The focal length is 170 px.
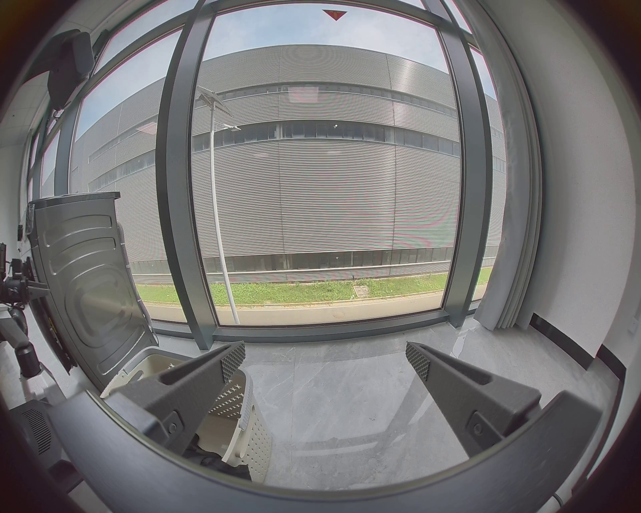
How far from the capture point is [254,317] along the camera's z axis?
0.88m

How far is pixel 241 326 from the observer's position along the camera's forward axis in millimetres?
889

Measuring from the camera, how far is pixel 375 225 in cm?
78.8

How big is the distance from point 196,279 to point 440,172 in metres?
1.33

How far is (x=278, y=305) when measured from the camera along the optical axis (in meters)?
0.87

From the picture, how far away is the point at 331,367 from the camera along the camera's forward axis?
69.9 centimetres

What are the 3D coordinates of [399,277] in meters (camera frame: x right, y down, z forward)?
(0.420, 0.112, 0.886)

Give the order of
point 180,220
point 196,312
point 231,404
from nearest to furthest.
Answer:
1. point 231,404
2. point 180,220
3. point 196,312

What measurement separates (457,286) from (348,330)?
690mm

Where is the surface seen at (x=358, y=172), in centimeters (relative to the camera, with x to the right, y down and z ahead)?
(16.1, -36.9, 70.8)

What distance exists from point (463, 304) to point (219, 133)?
4.956 ft

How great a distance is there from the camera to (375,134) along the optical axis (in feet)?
2.16

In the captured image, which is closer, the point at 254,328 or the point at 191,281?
the point at 191,281

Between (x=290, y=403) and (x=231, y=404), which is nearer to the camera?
(x=231, y=404)

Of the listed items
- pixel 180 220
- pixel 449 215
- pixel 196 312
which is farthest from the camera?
pixel 449 215

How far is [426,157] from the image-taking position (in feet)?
2.31

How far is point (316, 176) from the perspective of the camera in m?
0.70

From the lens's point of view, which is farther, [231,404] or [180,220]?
[180,220]

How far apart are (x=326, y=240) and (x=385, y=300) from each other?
48.2 cm

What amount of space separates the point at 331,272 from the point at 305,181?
43.7 centimetres

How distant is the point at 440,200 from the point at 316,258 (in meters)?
0.71

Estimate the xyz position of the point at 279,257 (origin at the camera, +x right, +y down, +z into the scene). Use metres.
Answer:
(-0.194, 0.001, 0.793)

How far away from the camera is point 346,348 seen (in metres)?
0.81
